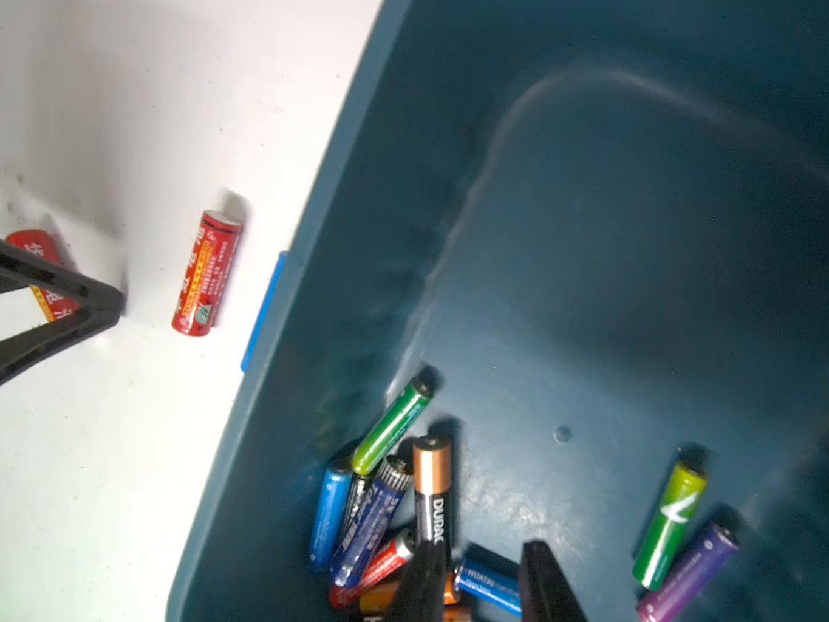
Determine the left-right offset of the dark teal storage box at pixel (366, 157) from the fingertips. In inches, please. A rough figure will do.
Answer: left: 1
Where is the dark teal storage box at pixel (366, 157) vertically relative to where my hand is pointing, in the wrist camera image (inches)? A rough figure will do.
Answer: up: 3
In this image, is the black-and-copper battery at pixel (432, 492) less than 1 inch from the tips of the fingers?
Answer: No
